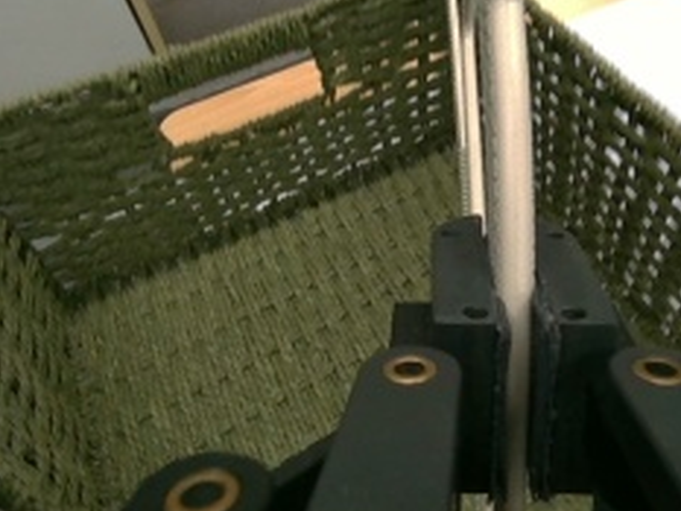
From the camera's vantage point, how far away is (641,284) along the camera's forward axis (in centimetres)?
27.8

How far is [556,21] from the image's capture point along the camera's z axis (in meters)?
0.26

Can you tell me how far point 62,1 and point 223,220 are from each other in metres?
1.12

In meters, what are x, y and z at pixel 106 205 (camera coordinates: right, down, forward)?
(-0.113, -0.025, 0.328)

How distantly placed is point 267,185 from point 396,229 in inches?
2.96

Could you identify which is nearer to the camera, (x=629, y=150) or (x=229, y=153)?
(x=629, y=150)

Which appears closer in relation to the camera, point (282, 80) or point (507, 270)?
point (507, 270)

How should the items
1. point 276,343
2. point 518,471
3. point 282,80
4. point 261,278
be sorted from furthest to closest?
1. point 282,80
2. point 261,278
3. point 276,343
4. point 518,471

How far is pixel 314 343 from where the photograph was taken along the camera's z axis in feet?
1.05

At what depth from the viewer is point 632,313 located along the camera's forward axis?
293mm

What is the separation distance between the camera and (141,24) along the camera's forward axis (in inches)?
54.55

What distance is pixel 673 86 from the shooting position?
0.40 meters

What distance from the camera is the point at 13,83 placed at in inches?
51.62

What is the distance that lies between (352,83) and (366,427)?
0.30m

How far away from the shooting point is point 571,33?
0.25 metres

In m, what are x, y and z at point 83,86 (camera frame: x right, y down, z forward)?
(-0.108, -0.072, 0.285)

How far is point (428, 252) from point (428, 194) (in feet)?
0.13

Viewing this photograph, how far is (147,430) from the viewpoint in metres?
0.31

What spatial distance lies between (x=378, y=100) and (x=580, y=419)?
0.29 meters

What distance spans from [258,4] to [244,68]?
1.51 metres

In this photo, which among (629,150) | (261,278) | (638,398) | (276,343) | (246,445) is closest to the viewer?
(638,398)

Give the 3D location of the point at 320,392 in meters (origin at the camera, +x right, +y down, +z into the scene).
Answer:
(-0.009, 0.064, 0.304)

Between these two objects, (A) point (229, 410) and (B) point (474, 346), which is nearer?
(B) point (474, 346)
